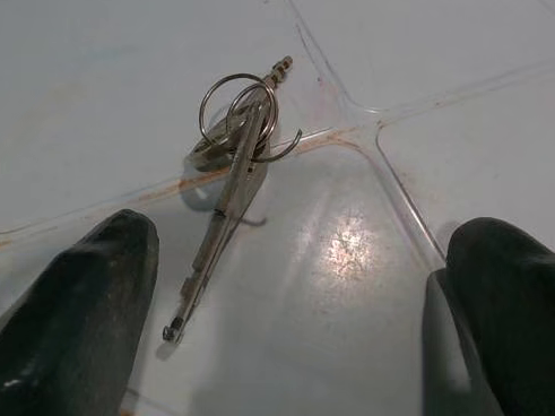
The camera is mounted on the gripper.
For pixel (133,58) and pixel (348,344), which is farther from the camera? Checking pixel (133,58) against pixel (348,344), the farther from the camera turns out to be pixel (133,58).
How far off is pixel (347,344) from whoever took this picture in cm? Relative to the camera, pixel (347,344) sits at a depth of 9.8 centimetres.
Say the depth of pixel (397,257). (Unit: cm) The camera sees pixel (397,257) at a depth of 11.2 centimetres.
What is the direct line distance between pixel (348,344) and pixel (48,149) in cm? The vector from pixel (348,344) to pixel (48,149) has a length of 9.3 centimetres.
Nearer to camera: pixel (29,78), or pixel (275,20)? Looking at pixel (29,78) and pixel (275,20), the camera sits closer to pixel (29,78).
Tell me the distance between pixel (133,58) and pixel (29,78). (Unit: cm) The Euclidean distance from pixel (133,58) to pixel (29,78) measures 3.1 centimetres.
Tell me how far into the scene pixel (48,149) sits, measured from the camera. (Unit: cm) The distance from the camera to pixel (48,149) is 12.2 centimetres.
